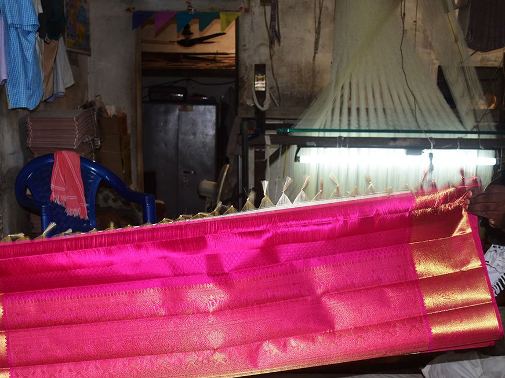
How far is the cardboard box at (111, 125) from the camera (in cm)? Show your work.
Edges: (98, 124), (127, 124)
True size ≈ 31.9 cm
Size in the image = 127 - 98 = 29 px
Focal length ≈ 610 px
Distance = focal length * true size / size in the image = 610 * 31.9 / 29 = 671.0 cm
